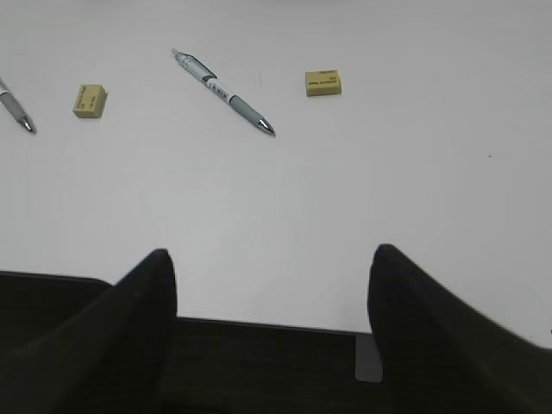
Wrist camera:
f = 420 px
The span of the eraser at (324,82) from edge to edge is 33 millimetres.
